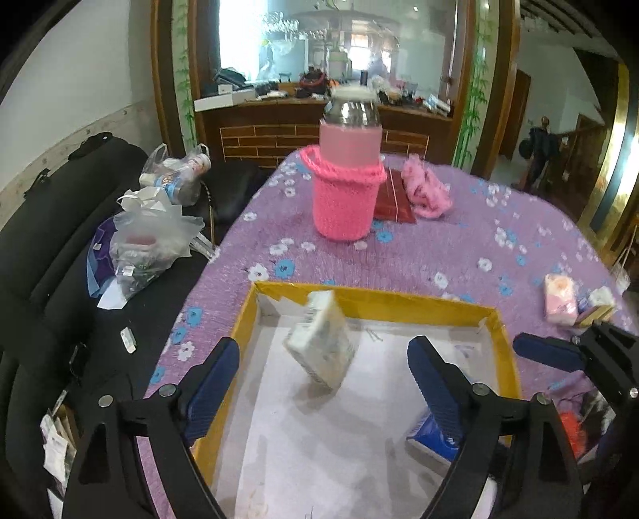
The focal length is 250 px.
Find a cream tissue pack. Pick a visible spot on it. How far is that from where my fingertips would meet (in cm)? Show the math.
Where the fingertips would meet: at (322, 338), depth ≈ 13.1 cm
Cream tissue pack: at (320, 339), depth ≈ 15.1 cm
Ahead = object depth − fingertip depth = 15.1 − 13.1 = 2.0 cm
Right of the fingertips ≈ -0.2 cm
Down from the fingertips ≈ 0.6 cm
Straight-line distance = √(ahead² + right² + down²) = √(2.0² + (-0.2)² + 0.6²) = 2.1 cm
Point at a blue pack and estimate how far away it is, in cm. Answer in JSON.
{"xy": [431, 439], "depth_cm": 12.6}
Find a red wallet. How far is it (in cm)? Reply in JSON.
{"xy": [393, 200], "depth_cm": 34.6}
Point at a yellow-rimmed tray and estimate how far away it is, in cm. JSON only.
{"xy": [399, 304], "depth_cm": 19.8}
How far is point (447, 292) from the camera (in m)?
0.25
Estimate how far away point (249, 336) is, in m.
0.19
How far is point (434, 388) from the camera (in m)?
0.08
